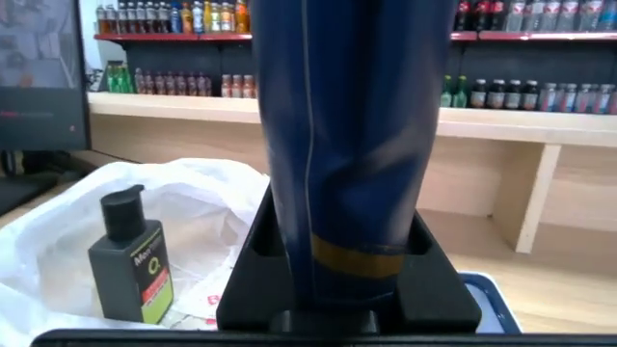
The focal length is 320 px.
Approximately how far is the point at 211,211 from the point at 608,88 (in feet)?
6.79

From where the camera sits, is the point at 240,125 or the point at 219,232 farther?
the point at 240,125

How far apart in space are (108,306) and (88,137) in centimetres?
38.2

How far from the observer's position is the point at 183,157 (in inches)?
25.26

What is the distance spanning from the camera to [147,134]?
0.64m

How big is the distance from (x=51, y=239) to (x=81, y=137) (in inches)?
12.30

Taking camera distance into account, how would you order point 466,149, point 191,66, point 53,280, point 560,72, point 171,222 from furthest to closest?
1. point 191,66
2. point 560,72
3. point 466,149
4. point 171,222
5. point 53,280

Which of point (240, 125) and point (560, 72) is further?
point (560, 72)

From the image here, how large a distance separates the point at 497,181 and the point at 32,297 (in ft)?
1.97

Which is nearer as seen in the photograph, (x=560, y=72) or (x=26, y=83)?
(x=26, y=83)

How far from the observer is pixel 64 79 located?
50.9 centimetres

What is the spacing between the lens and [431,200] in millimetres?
548

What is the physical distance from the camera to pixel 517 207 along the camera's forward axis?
450mm

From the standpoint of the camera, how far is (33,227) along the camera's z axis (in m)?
0.26

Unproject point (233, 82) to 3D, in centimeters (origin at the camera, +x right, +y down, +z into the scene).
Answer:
(-45.9, -58.8, 201.0)

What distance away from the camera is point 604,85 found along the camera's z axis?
1585 millimetres

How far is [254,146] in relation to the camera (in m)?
0.59

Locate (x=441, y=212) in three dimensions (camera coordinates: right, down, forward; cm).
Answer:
(23.6, 6.7, 54.5)

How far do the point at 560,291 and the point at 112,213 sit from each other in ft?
1.57

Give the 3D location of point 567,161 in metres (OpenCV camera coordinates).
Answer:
(0.381, -0.019, 0.451)

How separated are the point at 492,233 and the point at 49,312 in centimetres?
55.1

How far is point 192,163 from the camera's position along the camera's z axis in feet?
1.30

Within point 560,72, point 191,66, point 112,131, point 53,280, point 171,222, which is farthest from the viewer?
point 191,66
